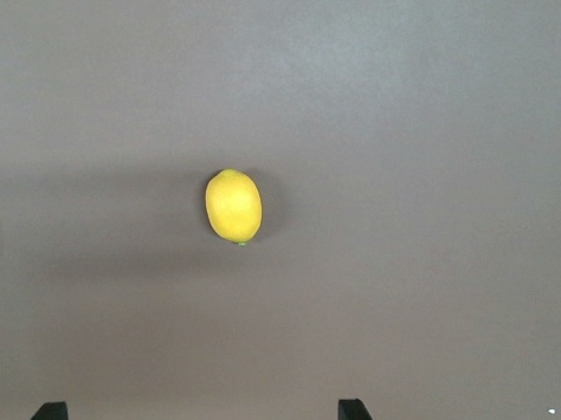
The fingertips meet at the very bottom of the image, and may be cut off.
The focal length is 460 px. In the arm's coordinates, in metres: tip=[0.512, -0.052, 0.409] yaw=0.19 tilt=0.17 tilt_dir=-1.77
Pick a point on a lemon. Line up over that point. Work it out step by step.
Lemon: pixel (233, 199)
Where the gripper would land: (242, 206)
Offset right in the image ~ -0.010 m
Offset up in the image ~ 0.007 m
Image right, in the arm's axes = (cos(yaw), sin(yaw)) = (cos(0.19), sin(0.19)) = (0.982, 0.189)
Image up, in the arm's axes = (-sin(yaw), cos(yaw)) = (-0.189, 0.982)
Move = offset right * image right + offset up * image up = -0.010 * (0.982, 0.189) + 0.007 * (-0.189, 0.982) = (-0.011, 0.005) m
New position = tip + move = (0.512, -0.052) + (-0.011, 0.005) = (0.501, -0.047) m
Distance to move = sqrt((-0.011)**2 + 0.005**2) = 0.012 m
Lined up before the move (within 0.02 m)? 0.012 < 0.02, so yes
